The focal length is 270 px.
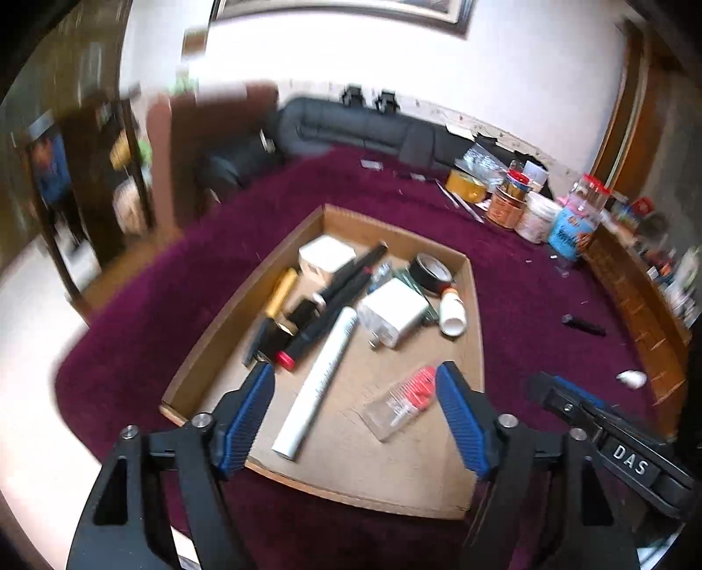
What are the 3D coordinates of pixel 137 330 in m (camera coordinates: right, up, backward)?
(-0.190, -0.030, -0.181)

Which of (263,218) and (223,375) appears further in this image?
(263,218)

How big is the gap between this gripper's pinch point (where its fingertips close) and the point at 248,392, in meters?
0.06

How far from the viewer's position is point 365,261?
29.6cm

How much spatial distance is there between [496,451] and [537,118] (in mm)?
1989

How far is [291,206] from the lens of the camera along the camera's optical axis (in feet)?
1.25

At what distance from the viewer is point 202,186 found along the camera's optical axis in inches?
44.37

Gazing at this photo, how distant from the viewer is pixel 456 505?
125mm

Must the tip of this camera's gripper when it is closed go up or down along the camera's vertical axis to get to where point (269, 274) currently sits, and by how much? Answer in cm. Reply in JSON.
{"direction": "up", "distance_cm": 5.5}

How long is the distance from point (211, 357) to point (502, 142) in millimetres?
1894

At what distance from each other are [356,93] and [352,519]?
180.3 cm

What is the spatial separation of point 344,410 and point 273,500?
0.09 meters

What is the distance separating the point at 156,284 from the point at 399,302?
0.24m

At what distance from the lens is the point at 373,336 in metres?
0.24

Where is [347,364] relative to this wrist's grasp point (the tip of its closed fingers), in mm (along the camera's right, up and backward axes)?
(-4, -20, -84)

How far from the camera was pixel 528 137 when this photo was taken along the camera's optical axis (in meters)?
1.25

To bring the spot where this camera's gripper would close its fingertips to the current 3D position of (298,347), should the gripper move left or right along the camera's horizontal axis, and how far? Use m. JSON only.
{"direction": "left", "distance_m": 0.041}

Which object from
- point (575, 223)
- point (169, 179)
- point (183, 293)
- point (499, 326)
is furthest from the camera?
point (169, 179)

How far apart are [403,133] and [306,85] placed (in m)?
0.76

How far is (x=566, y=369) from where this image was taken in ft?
0.86

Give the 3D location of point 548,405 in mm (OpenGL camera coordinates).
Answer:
(116, -65, -118)

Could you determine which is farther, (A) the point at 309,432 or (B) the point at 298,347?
(B) the point at 298,347

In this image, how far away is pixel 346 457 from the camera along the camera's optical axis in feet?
0.52

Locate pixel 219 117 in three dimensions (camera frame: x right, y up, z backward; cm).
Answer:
(-67.3, 91.0, -101.5)

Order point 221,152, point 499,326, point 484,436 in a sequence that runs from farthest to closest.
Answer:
point 221,152
point 499,326
point 484,436

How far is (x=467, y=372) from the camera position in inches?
8.36

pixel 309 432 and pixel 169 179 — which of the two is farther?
pixel 169 179
